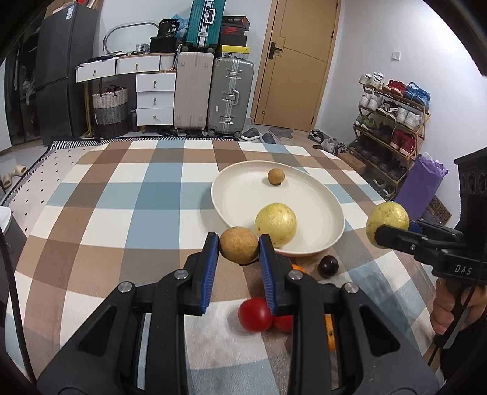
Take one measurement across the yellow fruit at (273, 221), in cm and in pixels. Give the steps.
Actual size ≈ 4.7 cm
Edges: (259, 211), (294, 236)
Size in the image = √((294 − 259)² + (236 − 211)²) = 43 px
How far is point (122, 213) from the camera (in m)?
0.217
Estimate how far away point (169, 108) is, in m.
1.426
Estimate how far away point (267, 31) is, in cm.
147.5
